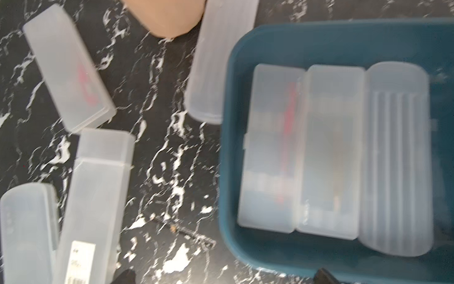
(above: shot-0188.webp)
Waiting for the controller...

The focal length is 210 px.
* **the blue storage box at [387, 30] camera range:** 24 centimeters
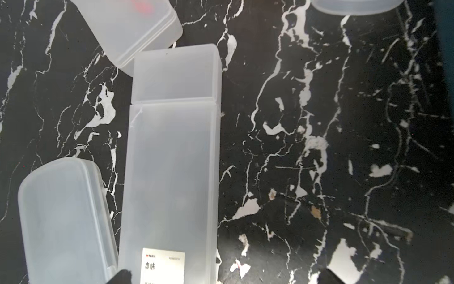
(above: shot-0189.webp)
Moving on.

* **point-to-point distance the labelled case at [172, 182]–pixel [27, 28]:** 24 centimeters
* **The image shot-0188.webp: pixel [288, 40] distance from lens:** 26 centimeters
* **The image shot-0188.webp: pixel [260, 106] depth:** 27 centimeters
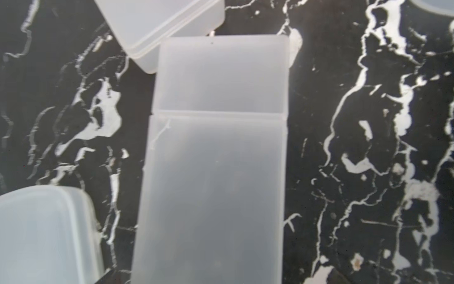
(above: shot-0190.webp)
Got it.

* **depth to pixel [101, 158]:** 13 centimeters
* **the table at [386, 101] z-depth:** 13 centimeters
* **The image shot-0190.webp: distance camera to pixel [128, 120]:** 14 centimeters
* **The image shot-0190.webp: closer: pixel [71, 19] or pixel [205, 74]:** pixel [205, 74]
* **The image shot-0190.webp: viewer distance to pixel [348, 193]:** 11 centimeters
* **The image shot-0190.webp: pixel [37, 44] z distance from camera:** 16 centimeters
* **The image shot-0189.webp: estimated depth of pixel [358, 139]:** 15 centimeters
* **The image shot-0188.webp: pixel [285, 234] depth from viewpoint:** 24 centimeters
